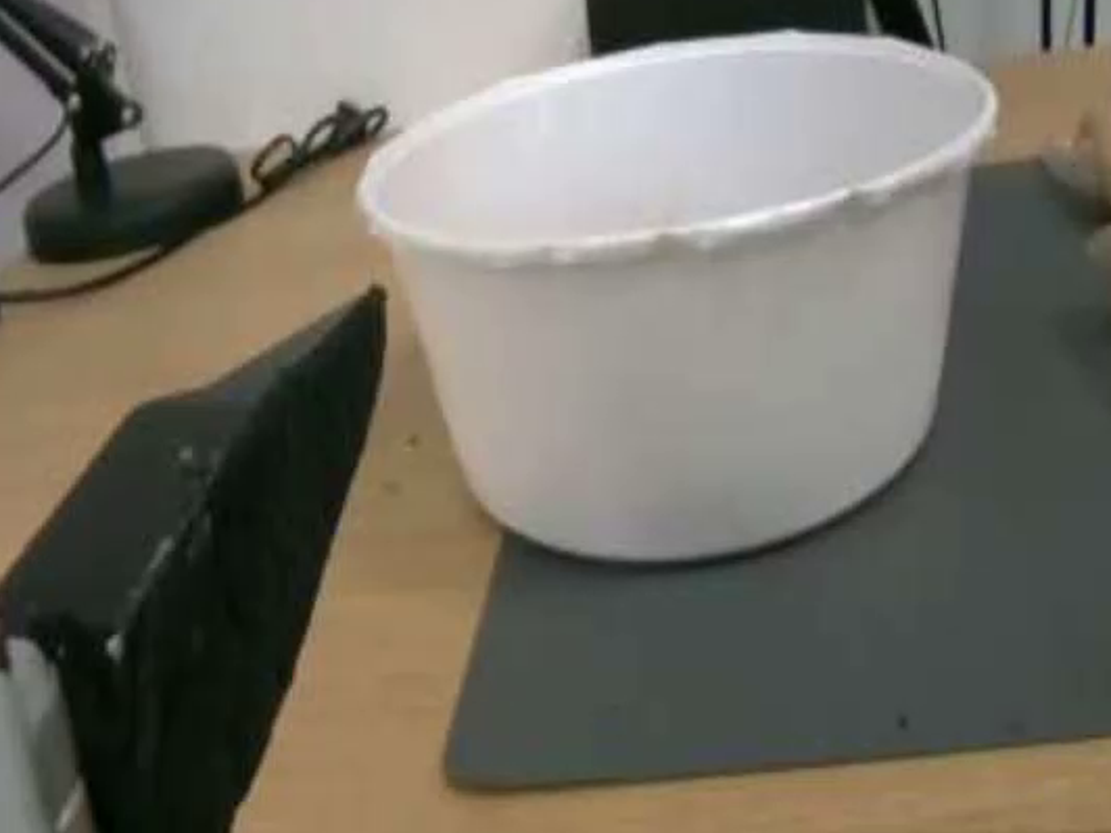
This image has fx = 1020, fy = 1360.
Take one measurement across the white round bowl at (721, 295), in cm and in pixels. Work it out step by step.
Actual span ≈ 17.9 cm
Edges: (422, 353), (959, 249)
Span in pixels = sqrt((959 - 422)^2 + (353 - 249)^2) = 547 px
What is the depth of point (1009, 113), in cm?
70.3
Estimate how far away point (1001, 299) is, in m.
0.461
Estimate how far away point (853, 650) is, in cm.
29.2
